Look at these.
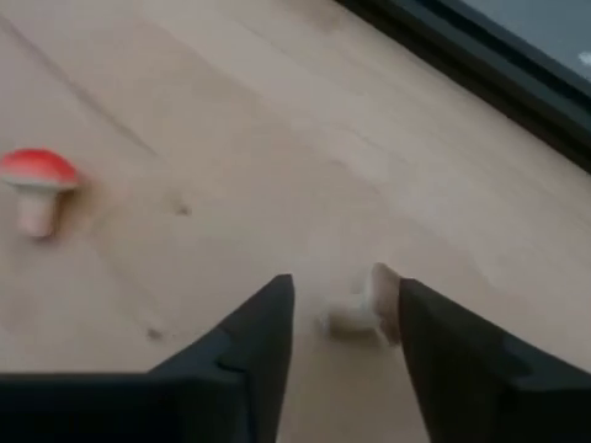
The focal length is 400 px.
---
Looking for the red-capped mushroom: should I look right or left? left
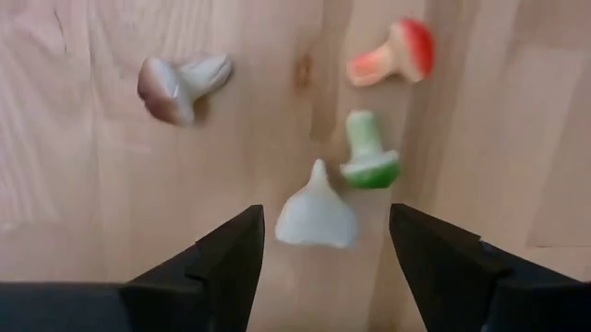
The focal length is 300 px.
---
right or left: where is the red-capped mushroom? right
